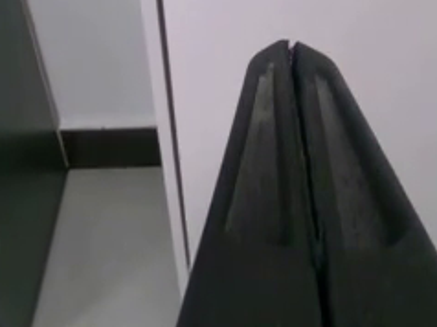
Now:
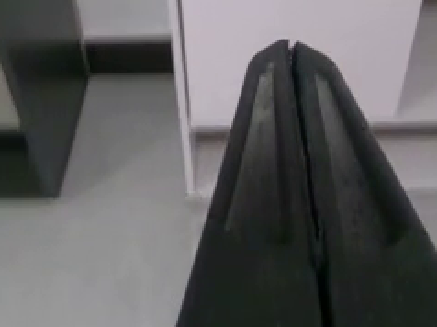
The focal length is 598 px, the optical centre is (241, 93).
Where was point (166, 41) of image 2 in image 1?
[153, 126]
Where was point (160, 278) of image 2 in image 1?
out of view
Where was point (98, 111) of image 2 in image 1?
[80, 215]
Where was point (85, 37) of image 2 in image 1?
[62, 126]
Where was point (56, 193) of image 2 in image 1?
out of view
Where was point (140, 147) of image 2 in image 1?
[130, 270]
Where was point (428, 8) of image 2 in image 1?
out of view
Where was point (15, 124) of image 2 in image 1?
out of view
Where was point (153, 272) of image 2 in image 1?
out of view
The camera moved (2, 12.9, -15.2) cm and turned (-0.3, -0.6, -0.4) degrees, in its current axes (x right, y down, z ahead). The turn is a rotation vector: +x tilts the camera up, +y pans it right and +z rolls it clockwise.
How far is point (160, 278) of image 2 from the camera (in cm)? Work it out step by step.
Same point in image 1: out of view, so can't triangulate
Depth ~ 73.0 cm
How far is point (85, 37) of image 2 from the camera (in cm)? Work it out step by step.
Same point in image 1: (62, 126)
Lens distortion: small
Without the rotation = (62, 126) rotated by (0.3, 0.6, 0.4) degrees = (69, 122)
Disparity in y = 122 - 37 = 85 px
Pixels from centre = 122 - 93 = 29 px
Depth = (focal length * move down - pixels from centre * move ahead) / disparity = (598 * 12.9 - 29 * (-15.2)) / 85 = (7714.2 - (-440.8)) / 85 = 8155 / 85 = 95.9 cm
